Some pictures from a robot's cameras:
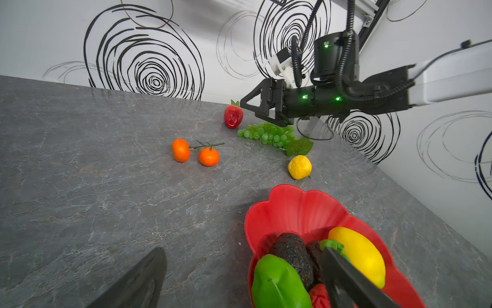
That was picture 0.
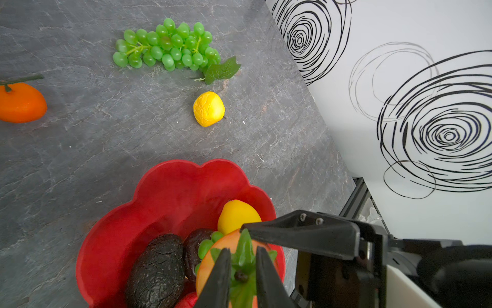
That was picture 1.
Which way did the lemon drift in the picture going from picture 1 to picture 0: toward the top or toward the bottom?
toward the bottom

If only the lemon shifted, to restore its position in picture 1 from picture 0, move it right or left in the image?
left

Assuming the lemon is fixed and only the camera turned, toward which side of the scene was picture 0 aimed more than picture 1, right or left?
left

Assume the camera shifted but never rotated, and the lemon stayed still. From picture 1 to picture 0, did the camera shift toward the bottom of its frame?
no

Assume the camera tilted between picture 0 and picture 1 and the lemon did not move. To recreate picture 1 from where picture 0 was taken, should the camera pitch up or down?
down

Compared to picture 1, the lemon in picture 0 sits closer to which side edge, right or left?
right

